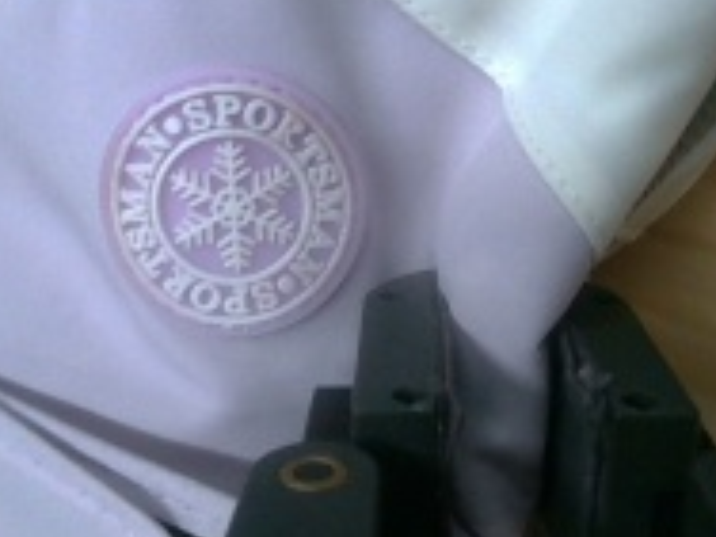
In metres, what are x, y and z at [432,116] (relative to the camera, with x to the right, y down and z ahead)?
(0.009, -0.018, 0.097)

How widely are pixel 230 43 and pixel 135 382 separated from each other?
4.3 centimetres

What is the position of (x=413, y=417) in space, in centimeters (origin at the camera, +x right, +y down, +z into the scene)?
(0.5, 1.3, 7.3)

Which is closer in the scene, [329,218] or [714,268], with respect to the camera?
[329,218]

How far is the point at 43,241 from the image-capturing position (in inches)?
4.09

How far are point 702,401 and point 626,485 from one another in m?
0.068

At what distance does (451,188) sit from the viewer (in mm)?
97

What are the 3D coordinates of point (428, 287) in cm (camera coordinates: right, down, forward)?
(0.8, 0.2, 9.7)

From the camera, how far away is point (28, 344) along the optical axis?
107mm

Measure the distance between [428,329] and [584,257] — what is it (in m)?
0.019

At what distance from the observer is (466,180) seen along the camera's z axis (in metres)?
0.095

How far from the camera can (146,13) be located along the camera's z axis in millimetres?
96

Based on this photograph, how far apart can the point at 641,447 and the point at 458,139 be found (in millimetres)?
41

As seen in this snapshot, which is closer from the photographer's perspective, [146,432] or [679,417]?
[679,417]

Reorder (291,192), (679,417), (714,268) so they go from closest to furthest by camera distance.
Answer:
(679,417), (291,192), (714,268)

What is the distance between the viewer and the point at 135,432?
106 millimetres

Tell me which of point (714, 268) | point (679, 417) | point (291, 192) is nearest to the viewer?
point (679, 417)

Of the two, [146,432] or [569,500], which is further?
[146,432]

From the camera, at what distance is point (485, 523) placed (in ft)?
0.294

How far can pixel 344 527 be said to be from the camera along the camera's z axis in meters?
0.063

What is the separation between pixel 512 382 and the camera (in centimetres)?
9.3

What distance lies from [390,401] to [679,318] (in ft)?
0.281
